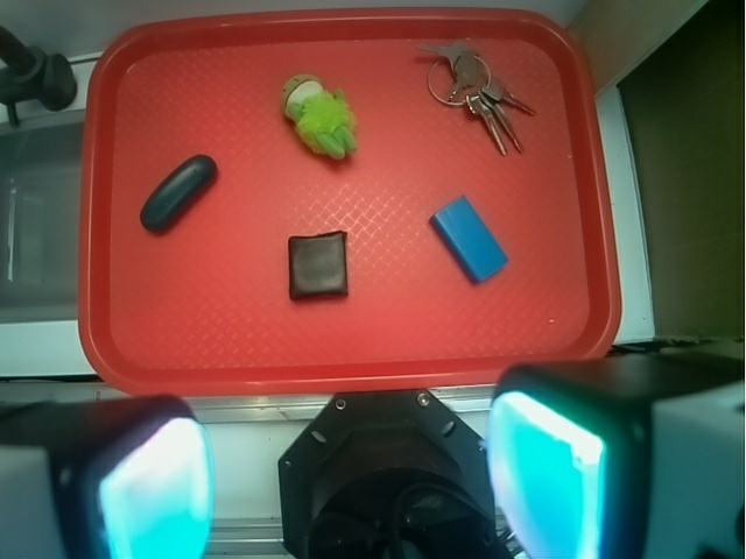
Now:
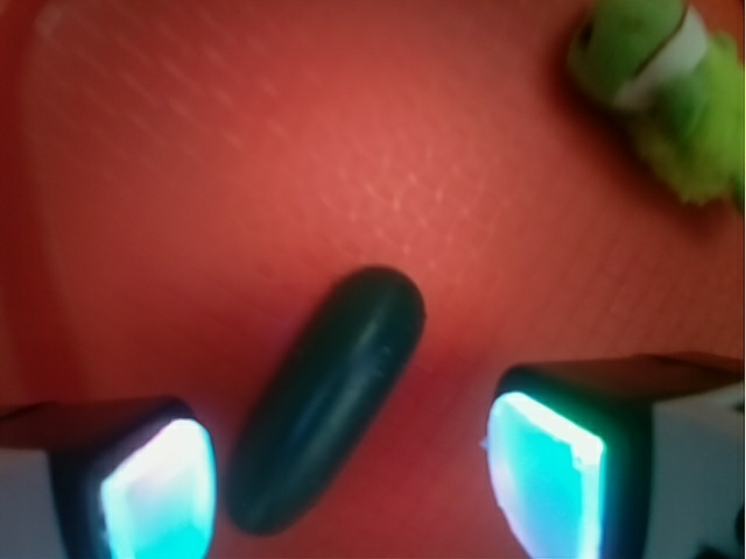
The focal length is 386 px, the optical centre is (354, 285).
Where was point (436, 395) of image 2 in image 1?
[220, 207]
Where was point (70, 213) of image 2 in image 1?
[123, 125]
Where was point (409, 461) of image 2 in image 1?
[204, 228]
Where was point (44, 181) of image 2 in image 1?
[118, 114]
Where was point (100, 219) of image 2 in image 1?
[132, 129]
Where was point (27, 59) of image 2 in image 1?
[123, 76]
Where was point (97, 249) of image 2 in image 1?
[127, 138]
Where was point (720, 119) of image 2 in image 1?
[307, 119]
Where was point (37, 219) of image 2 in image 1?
[112, 125]
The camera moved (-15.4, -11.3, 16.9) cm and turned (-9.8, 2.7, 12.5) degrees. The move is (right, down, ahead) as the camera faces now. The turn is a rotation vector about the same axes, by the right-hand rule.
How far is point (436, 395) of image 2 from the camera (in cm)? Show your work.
Same point in image 1: (220, 207)
Lens distortion: small
With the camera's turn undone = (220, 207) rotated by (9.8, -2.7, -12.5) degrees = (171, 169)
Disparity in x = 171 - 436 = -265 px
Pixels from centre = 171 - 354 = -183 px
Depth = (focal length * move right - pixels from centre * move ahead) / disparity = (386 * (-15.4) - (-183) * 16.9) / (-265) = (-5944.4 - (-3092.7)) / (-265) = -2851.7 / (-265) = 10.8 cm
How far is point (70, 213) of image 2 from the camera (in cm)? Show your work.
Same point in image 1: (123, 125)
Lens distortion: too large to triangulate
Estimated depth ≈ 9.6 cm
